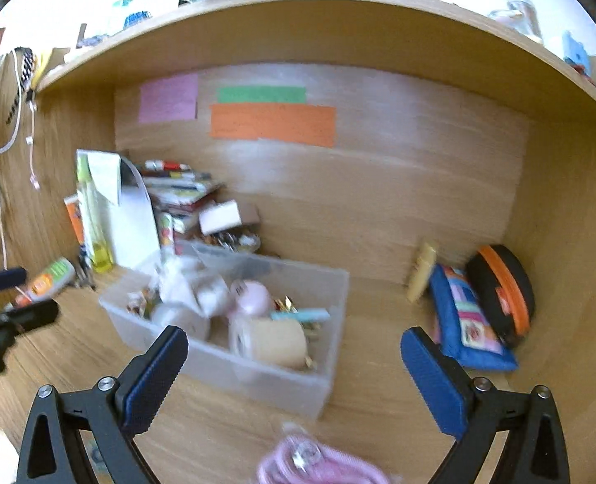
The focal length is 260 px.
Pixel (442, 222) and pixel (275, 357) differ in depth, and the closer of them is pixel (275, 357).
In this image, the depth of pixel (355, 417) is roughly 0.207 m.
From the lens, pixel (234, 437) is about 0.177 m away.
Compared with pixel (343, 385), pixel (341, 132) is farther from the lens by 0.105 m.
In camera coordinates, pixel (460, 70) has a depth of 0.200 m.
